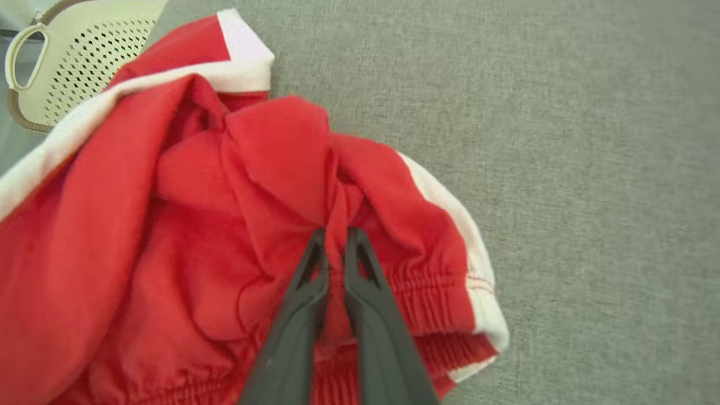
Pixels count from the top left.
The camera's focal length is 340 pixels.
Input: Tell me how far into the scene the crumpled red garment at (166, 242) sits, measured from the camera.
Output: Roughly 0.109 m.
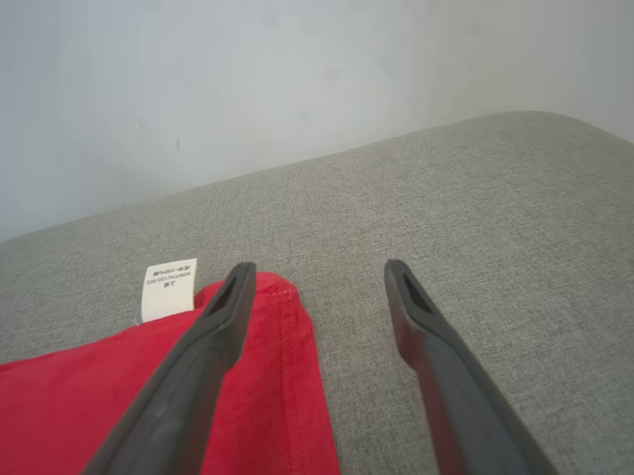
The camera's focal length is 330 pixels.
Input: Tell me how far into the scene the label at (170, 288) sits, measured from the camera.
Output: Roughly 0.153 m.
